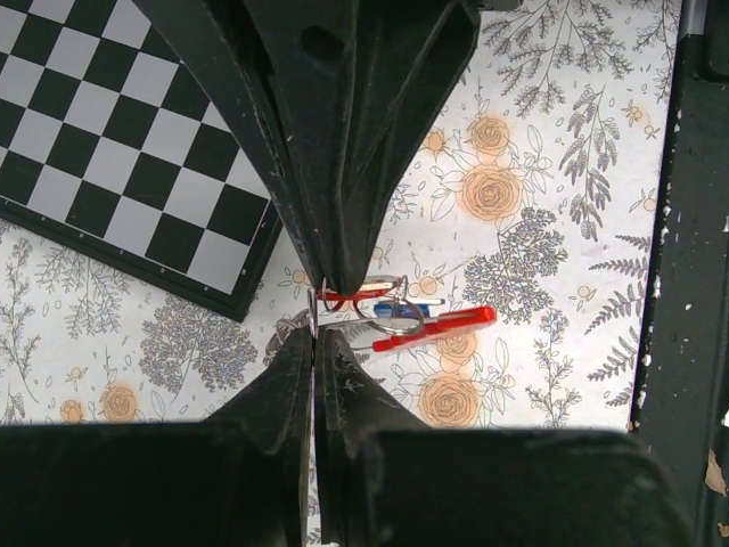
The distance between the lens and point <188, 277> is 33 centimeters.
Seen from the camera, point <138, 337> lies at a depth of 35 centimeters.
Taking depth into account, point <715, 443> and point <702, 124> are 21 centimeters apart.
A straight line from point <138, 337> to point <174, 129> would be 16 centimeters long.
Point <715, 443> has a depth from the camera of 32 centimeters.
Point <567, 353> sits 33 centimeters from the camera.
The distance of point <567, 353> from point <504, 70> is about 20 centimeters.
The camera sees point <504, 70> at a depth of 36 centimeters.
